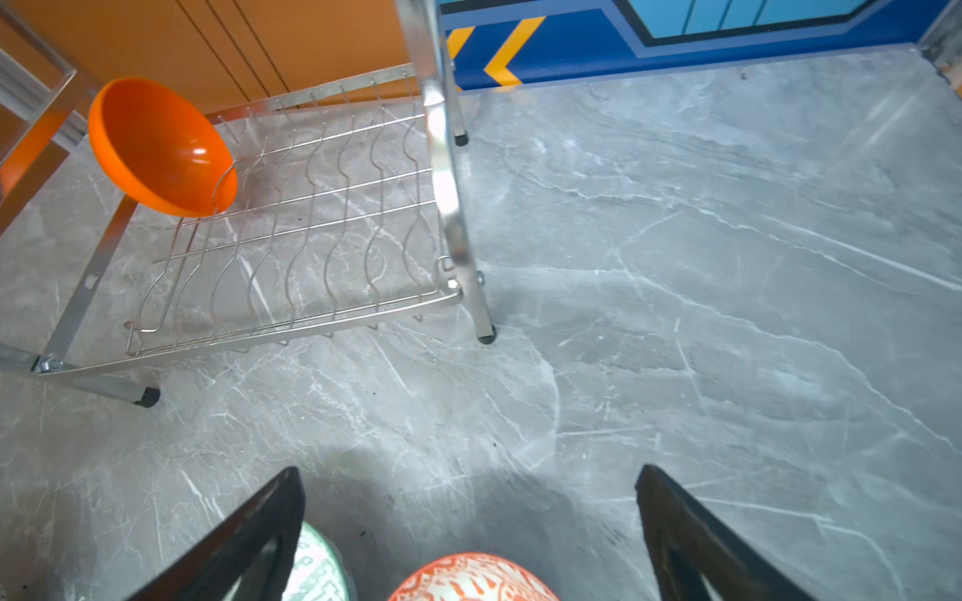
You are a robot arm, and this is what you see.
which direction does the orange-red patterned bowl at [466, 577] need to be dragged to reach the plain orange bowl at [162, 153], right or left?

Left

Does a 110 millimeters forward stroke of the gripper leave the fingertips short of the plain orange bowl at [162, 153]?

Yep

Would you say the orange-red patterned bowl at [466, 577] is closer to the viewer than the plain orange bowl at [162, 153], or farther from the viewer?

Closer

